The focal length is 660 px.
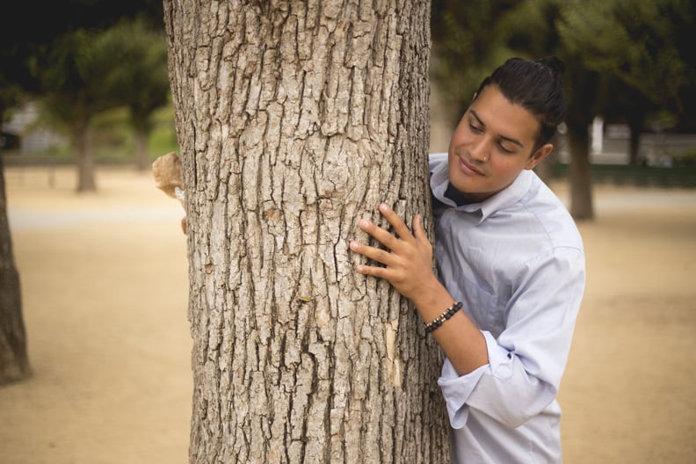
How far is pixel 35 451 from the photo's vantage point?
13.5 feet

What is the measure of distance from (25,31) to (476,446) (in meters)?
7.32

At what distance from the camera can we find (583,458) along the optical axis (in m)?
4.14

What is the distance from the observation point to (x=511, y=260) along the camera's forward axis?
5.60 ft

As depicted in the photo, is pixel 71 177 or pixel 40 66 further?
pixel 71 177

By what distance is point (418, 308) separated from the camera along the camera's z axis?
64.9 inches

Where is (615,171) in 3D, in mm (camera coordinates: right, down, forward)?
(10185, -2291, 25078)

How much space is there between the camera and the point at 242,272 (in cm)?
163

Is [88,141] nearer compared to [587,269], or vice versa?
[587,269]

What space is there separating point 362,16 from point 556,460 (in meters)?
1.30

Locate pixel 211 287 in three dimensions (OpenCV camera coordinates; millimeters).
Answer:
(-350, 143, 1686)

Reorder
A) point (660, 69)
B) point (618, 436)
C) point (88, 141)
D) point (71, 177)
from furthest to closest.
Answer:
point (71, 177)
point (88, 141)
point (660, 69)
point (618, 436)

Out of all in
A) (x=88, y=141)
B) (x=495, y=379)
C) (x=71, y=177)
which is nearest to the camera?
(x=495, y=379)

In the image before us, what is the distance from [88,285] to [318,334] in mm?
8020

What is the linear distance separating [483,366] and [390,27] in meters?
0.86

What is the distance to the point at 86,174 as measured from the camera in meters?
21.3

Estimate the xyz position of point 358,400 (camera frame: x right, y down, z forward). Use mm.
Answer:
(27, 419, 1639)

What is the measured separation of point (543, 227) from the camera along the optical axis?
1.71 metres

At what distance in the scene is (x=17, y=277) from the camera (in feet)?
16.9

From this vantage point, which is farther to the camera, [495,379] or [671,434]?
[671,434]

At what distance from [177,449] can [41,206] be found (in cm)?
1619

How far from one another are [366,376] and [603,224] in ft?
48.2

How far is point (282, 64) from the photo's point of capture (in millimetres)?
1566
